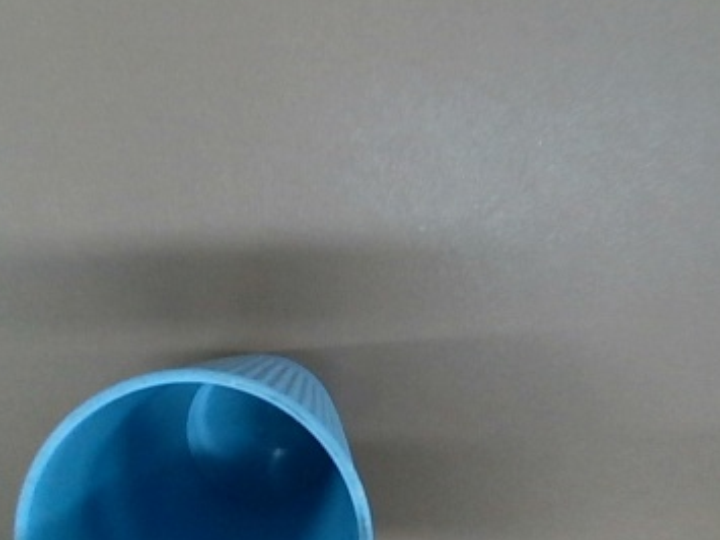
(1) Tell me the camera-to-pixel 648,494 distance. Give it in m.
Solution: ~0.284 metres.
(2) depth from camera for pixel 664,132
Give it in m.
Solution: ~0.276 metres.
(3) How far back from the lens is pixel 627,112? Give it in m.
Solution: ~0.276 metres.
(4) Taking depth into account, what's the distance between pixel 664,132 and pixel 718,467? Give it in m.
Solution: ~0.125 metres.
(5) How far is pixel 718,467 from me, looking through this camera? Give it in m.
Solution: ~0.283 metres.
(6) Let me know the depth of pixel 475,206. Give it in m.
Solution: ~0.279 metres.
